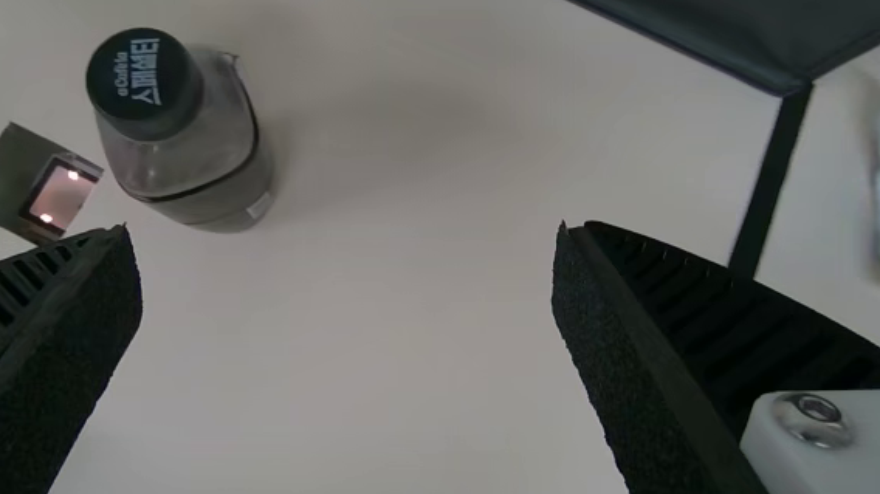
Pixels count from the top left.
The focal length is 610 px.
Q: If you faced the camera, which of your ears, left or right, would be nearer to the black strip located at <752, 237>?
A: left
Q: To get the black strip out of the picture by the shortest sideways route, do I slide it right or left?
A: right
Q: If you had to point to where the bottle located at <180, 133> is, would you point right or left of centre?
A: left
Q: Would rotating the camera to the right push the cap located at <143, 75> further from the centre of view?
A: yes
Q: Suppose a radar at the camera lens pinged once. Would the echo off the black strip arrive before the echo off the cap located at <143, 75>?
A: no
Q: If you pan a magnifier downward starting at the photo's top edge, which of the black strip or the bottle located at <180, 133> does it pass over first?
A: the bottle
